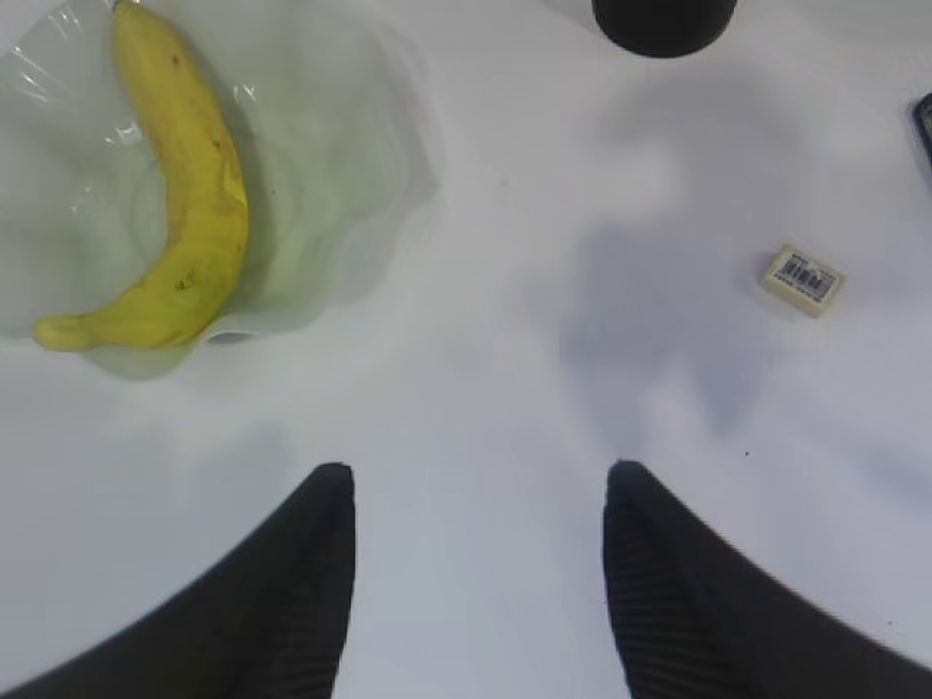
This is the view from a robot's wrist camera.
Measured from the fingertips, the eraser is 0.28 m away.
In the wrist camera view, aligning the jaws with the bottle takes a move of 0.09 m right and 0.08 m up.
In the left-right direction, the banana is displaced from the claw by 0.13 m left.
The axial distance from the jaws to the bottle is 0.32 m.
